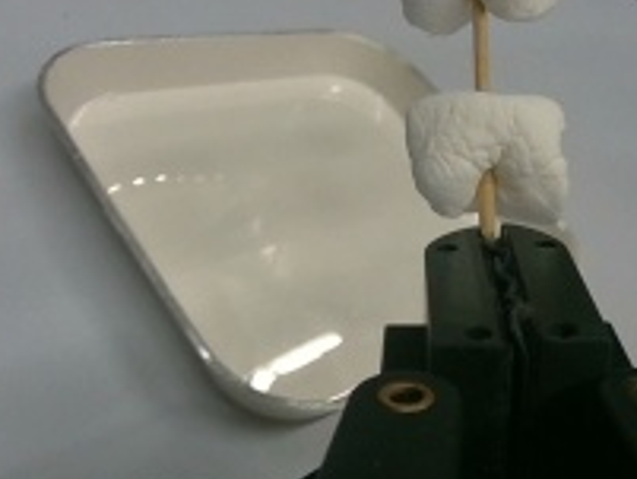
spatial distance point (366, 1) to the thin wooden skewer at (483, 204) ... 0.30 metres
point (137, 331) distance to camera ... 0.19 metres
depth at point (23, 201) ... 0.21 metres
